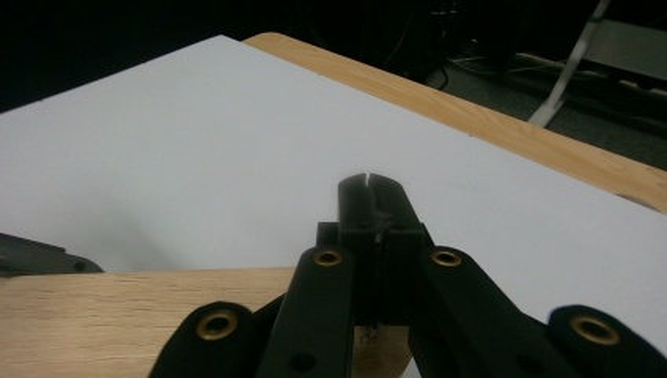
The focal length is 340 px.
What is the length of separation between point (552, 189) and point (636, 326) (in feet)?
0.382

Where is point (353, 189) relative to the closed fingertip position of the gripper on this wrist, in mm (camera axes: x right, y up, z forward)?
(-3, 6, -14)

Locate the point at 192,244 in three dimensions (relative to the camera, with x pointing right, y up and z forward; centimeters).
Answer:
(-10.2, -4.1, 24.9)

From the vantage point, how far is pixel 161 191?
0.287m

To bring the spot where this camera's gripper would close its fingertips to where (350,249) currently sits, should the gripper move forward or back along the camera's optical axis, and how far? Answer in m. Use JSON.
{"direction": "back", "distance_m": 0.033}

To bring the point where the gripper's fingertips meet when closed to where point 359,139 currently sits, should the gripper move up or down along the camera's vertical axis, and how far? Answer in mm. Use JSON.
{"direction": "up", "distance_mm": 55}

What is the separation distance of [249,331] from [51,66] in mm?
757

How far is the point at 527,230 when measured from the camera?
258 millimetres

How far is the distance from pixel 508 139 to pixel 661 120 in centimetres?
163.6

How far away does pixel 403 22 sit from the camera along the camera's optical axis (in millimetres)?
1334

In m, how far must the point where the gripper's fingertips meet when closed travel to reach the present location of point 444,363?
0.055

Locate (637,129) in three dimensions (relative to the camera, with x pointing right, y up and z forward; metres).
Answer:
(1.265, 0.243, 1.408)

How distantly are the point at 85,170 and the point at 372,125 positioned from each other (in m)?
0.271

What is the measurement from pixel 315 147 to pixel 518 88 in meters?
1.649

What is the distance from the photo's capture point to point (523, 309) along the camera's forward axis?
0.215 metres

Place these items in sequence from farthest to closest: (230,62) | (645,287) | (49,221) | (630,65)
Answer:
(630,65), (230,62), (49,221), (645,287)

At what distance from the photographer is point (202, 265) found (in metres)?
0.237

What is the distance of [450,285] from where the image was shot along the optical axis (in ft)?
0.205

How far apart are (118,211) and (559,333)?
30.0 cm

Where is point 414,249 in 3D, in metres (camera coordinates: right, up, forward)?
(0.019, -0.014, 0.078)

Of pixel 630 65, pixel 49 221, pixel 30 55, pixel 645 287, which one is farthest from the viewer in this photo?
pixel 630 65

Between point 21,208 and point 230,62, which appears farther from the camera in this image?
point 230,62

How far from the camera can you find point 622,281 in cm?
22.9

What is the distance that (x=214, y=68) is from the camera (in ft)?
1.454

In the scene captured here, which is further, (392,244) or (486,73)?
(486,73)

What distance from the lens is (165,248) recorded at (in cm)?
24.7

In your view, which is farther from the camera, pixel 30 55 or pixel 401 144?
pixel 30 55
